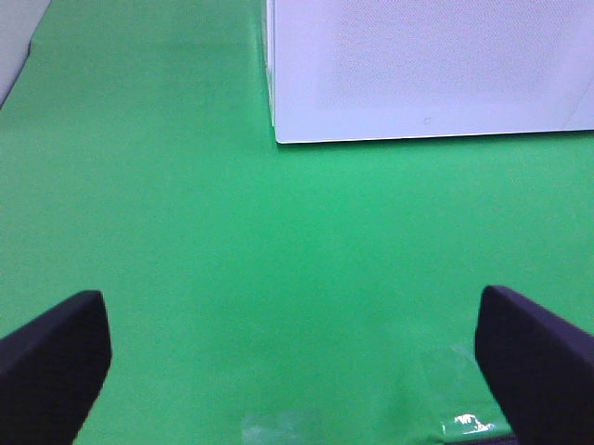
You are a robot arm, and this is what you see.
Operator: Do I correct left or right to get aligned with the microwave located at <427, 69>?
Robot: right
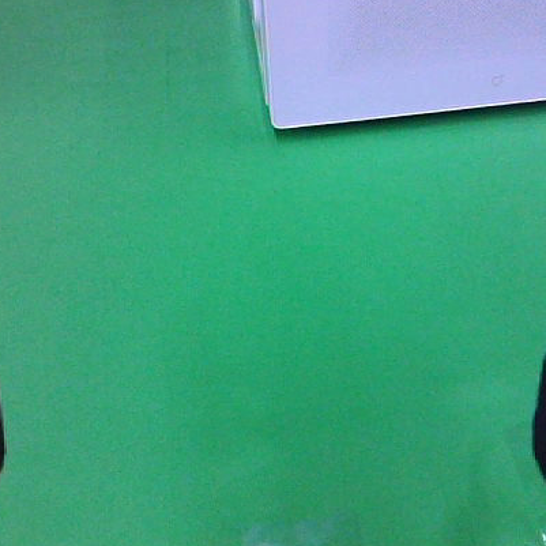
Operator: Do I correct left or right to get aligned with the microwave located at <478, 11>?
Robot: right
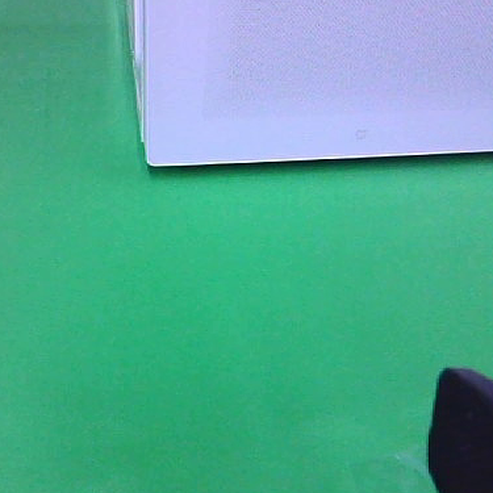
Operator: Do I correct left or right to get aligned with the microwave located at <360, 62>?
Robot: right
